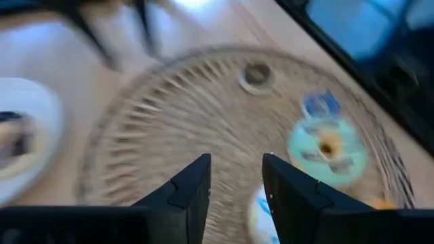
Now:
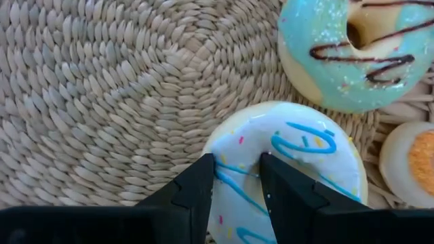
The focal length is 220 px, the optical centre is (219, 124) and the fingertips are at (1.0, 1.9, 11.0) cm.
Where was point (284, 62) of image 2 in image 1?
[291, 159]
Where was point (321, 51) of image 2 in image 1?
[308, 157]
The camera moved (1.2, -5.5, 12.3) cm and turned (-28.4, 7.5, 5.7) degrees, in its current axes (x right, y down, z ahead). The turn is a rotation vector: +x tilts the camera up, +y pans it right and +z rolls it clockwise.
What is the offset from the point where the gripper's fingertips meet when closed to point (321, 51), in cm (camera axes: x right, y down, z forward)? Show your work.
In image 1: (308, 157)
Lens distortion: small
With the camera's turn undone = (308, 157) rotated by (28.4, -7.5, -5.7) degrees = (277, 37)
Shift in x = 277 − 321 = -44 px
Pixels from centre = 277 − 219 = 58 px
Depth = (focal length × move right − pixels from centre × move ahead) ÷ shift = (220 × 1.2 − 58 × 12.3) ÷ (-44) = (264 − 713.4) ÷ (-44) = -449.4 ÷ (-44) = 10.2 cm
Right of the camera = (x − centre x) × depth ÷ focal length = (321 − 219) × 10.2 ÷ 220 = 4.7 cm
Down from the camera = (y − centre y) × depth ÷ focal length = (51 − 124) × 10.2 ÷ 220 = -3.4 cm
From the fingertips = (right, down, depth) − fingertips = (4.7, -3.4, 10.2) − (1.0, 1.9, 11.0) = (3.7, -5.3, -0.8) cm
Between the fingers? no
